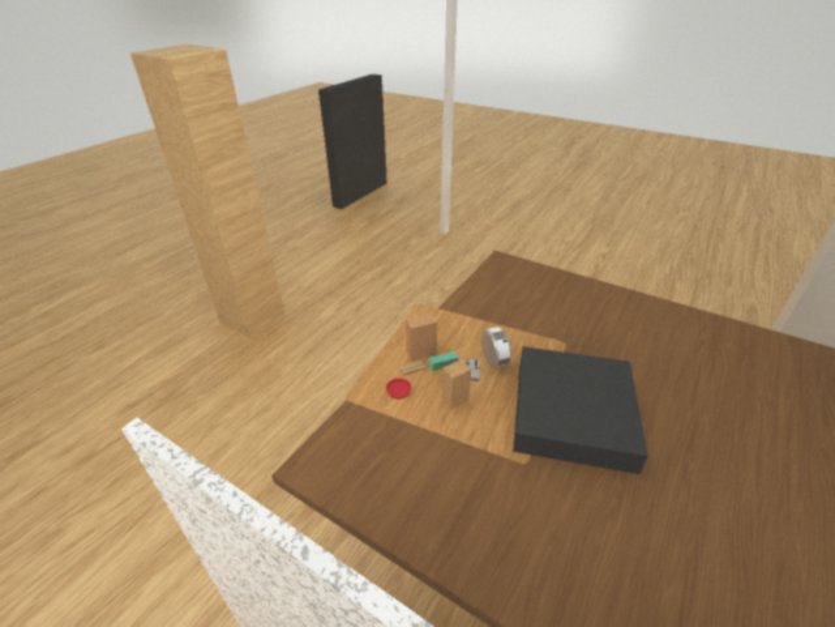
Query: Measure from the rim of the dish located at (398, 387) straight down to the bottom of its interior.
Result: ~0.8 cm.
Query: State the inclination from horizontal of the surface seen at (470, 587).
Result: ~0 degrees.
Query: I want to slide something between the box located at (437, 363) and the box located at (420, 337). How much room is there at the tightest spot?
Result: ~2.5 cm.
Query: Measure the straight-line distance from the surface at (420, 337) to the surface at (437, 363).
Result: ~6.8 cm.
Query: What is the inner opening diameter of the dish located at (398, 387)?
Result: ~5.1 cm.
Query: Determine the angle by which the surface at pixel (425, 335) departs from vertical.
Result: ~0 degrees.
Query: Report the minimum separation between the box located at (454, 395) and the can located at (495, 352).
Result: ~9.4 cm.
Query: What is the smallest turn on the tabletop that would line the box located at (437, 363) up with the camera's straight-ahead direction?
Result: ~70 degrees.
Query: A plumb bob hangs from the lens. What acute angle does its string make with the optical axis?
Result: ~53 degrees.
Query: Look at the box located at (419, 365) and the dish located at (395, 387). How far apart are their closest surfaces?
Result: ~1.7 cm.
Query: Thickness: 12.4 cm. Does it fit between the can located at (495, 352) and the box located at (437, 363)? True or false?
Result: False.
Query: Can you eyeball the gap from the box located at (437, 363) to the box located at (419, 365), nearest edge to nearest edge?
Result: ~1.2 cm.
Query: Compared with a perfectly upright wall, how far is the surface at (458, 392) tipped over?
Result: ~0 degrees.
